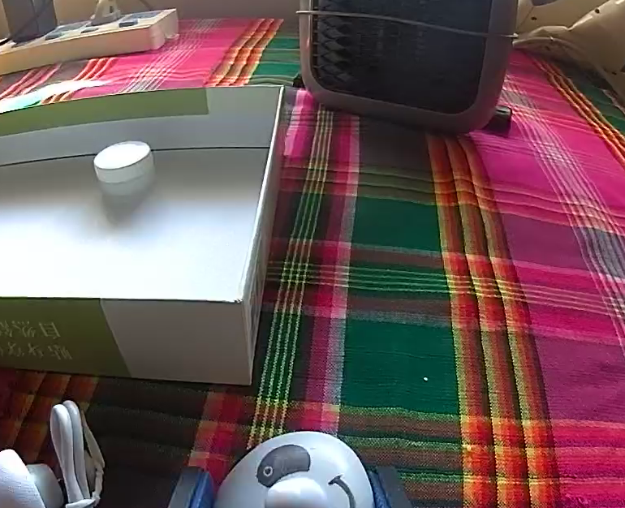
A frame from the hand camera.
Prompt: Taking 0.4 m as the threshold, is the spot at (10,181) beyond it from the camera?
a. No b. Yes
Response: a.

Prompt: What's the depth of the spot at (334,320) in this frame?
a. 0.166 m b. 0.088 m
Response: a.

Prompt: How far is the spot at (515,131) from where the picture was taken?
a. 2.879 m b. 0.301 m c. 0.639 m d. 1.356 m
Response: b.

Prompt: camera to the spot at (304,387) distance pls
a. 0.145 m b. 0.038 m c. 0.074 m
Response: a.

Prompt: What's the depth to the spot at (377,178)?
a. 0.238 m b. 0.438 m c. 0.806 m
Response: a.

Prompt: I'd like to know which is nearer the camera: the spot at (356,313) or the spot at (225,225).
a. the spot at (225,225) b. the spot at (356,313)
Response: b.

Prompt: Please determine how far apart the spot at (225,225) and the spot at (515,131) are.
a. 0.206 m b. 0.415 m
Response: a.

